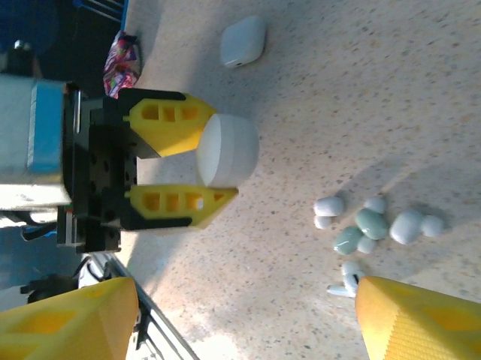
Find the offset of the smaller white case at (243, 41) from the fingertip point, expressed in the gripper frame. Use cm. left: 0.1 centimetres / up: 7.0 centimetres / forward: 25.9 centimetres
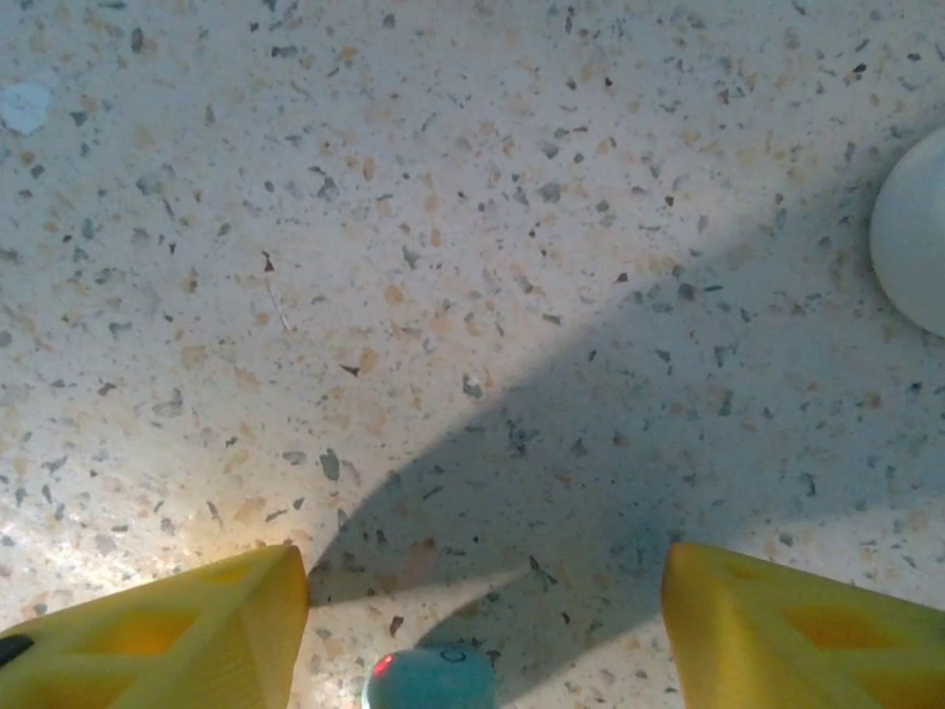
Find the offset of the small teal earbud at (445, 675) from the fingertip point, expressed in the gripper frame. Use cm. left: 0.6 centimetres / down: 1.1 centimetres / back: 1.0 centimetres
